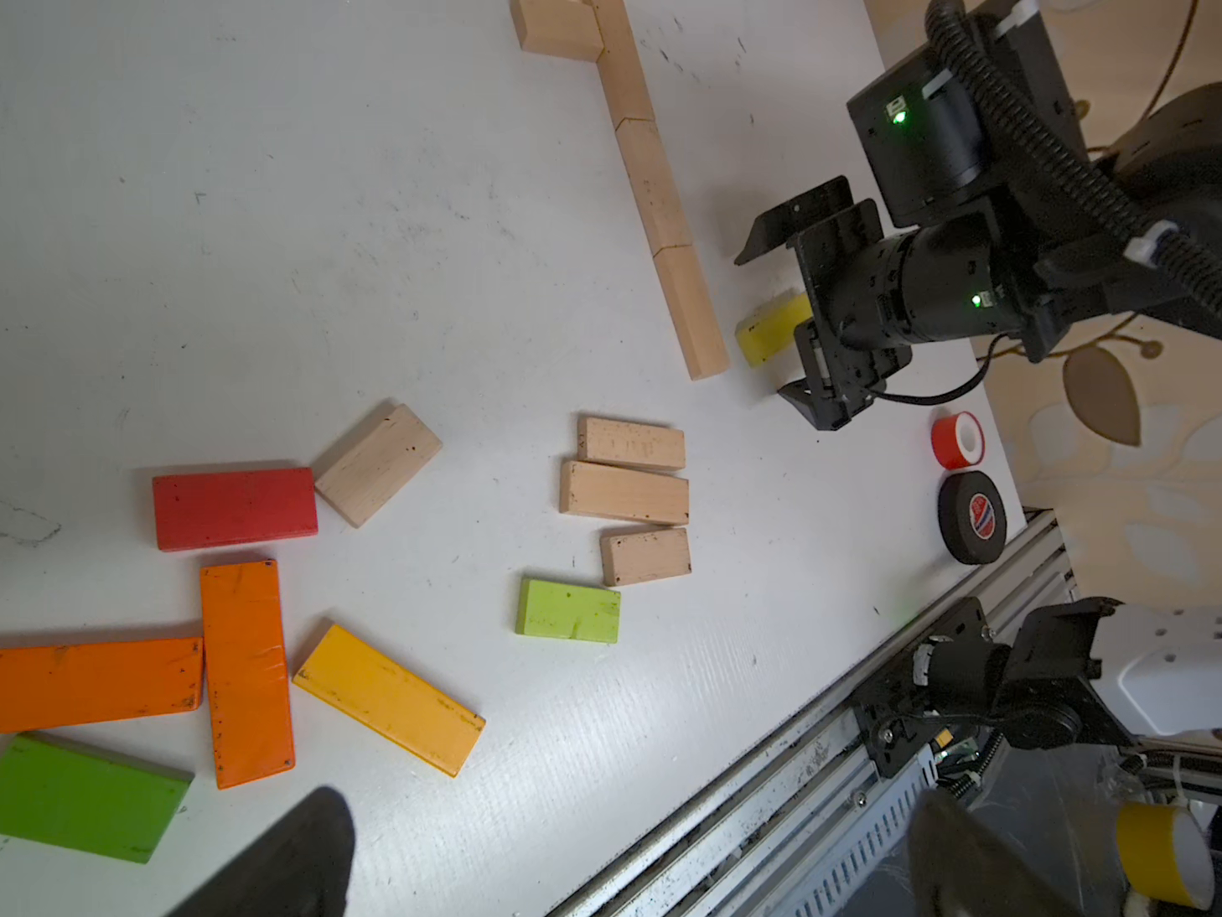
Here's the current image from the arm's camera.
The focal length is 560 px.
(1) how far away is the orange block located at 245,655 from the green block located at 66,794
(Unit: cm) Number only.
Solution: 6.9
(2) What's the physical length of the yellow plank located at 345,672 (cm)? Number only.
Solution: 8.8
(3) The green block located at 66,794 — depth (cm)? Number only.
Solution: 21.1
